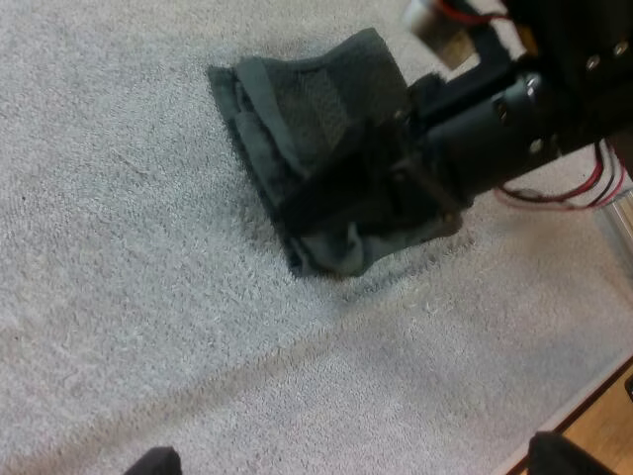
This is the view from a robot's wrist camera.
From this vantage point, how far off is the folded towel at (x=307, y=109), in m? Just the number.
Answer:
0.403
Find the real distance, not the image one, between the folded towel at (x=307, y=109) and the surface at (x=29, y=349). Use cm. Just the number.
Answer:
22.3
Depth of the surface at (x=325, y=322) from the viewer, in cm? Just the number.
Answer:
36.6
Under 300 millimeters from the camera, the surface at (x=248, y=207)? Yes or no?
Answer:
No
